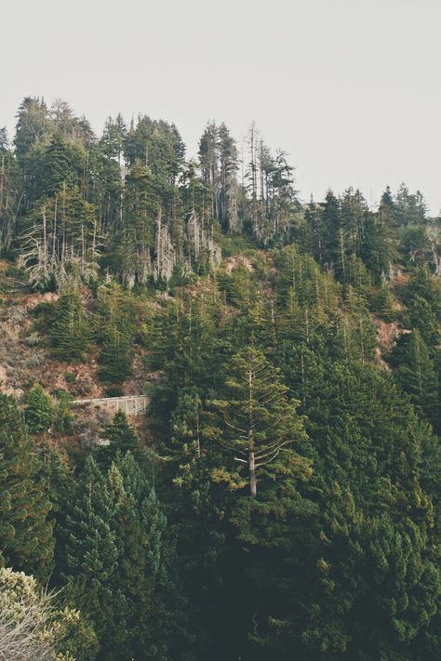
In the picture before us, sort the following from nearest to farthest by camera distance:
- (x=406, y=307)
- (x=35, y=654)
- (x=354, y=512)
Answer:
(x=35, y=654), (x=354, y=512), (x=406, y=307)

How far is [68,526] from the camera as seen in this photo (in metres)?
24.4

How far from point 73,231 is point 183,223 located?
1481 centimetres

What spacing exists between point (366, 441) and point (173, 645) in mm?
15128

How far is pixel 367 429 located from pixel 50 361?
27.5 m

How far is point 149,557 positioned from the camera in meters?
24.0

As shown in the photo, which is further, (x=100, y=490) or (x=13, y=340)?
(x=13, y=340)

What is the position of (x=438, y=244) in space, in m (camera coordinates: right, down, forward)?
(36.04, -14.29, 78.69)

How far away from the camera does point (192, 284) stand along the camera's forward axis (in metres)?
57.5

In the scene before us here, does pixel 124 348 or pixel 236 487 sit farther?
pixel 124 348

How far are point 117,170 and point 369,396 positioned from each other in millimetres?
51514

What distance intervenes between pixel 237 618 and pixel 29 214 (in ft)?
167

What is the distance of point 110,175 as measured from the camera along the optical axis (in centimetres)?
6544

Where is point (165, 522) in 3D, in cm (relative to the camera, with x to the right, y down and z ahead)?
(-297, 1032, 2553)

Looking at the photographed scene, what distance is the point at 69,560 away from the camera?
22438 mm

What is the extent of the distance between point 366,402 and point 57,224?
41.9m

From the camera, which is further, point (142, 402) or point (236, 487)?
point (142, 402)

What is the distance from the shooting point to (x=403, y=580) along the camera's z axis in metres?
19.4

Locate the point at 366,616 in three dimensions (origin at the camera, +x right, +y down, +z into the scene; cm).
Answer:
(608, 1198, 1991)

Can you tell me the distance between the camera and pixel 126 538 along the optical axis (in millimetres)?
23750

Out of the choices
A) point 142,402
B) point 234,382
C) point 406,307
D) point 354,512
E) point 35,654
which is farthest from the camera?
point 406,307

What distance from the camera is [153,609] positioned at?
22984mm

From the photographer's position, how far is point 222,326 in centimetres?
4562
